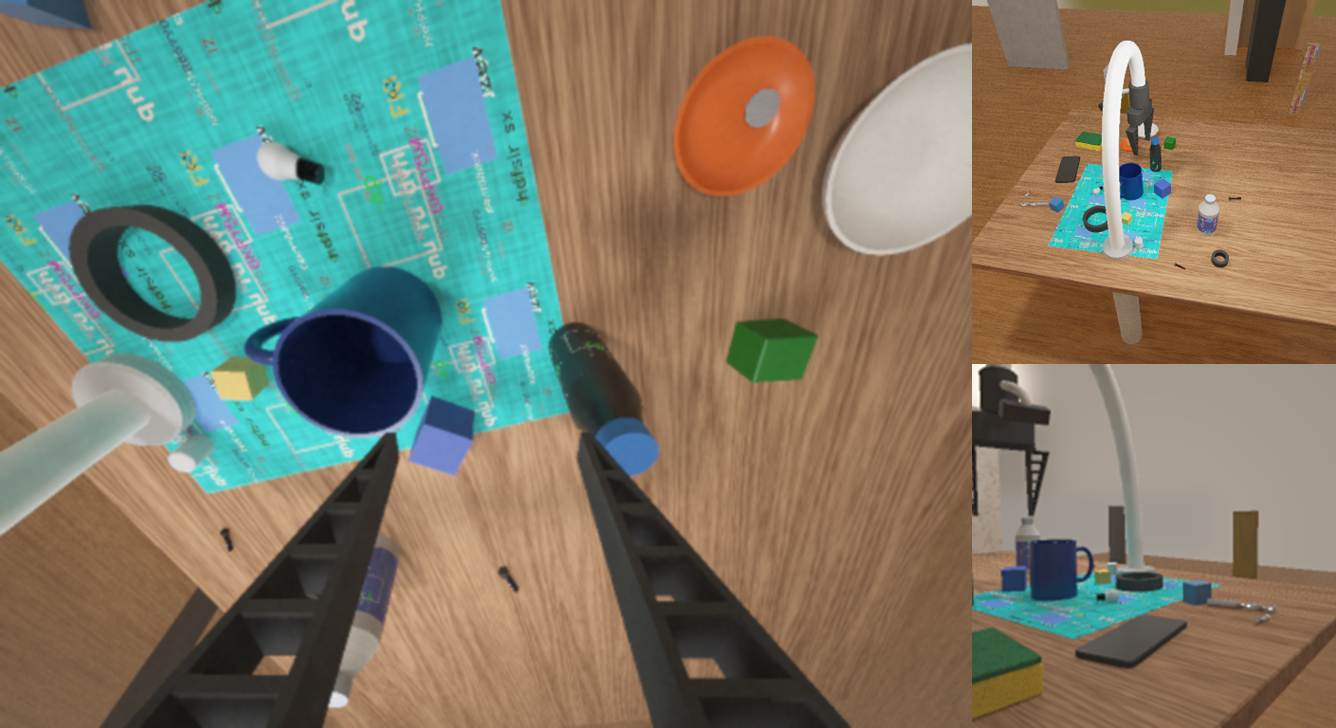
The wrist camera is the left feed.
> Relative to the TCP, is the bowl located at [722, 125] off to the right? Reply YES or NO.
YES
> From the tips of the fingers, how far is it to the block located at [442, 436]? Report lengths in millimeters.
approximately 138 millimeters
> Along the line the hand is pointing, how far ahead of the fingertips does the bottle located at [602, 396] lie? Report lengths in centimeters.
approximately 4.2 centimeters
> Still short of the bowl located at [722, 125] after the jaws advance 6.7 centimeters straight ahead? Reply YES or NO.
YES
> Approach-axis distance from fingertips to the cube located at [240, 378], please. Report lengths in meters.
approximately 0.121 meters
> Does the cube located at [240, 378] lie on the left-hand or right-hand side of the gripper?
left
